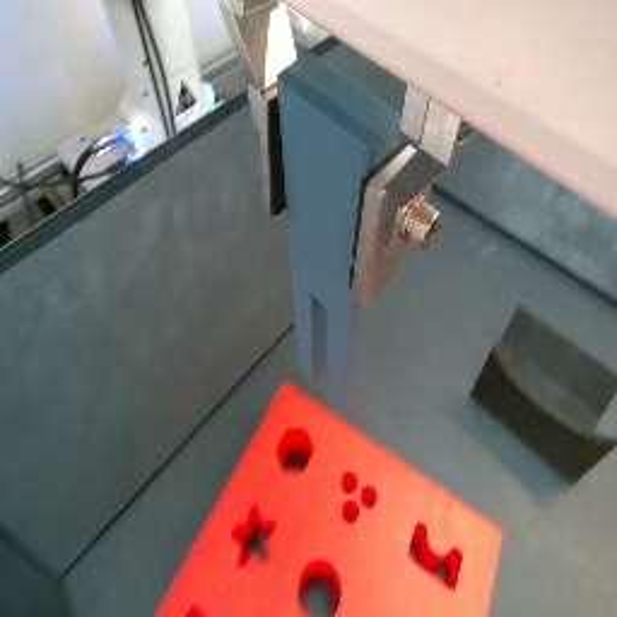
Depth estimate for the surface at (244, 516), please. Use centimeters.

Close to 34.2 centimeters.

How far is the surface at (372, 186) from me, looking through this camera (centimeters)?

I'd say 10.5 centimeters.

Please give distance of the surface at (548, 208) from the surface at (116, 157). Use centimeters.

67.2 centimeters

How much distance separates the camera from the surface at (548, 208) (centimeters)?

The depth is 54.1 centimeters.

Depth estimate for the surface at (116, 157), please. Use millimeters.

620 millimeters from the camera.

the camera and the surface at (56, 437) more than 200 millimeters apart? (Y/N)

Y

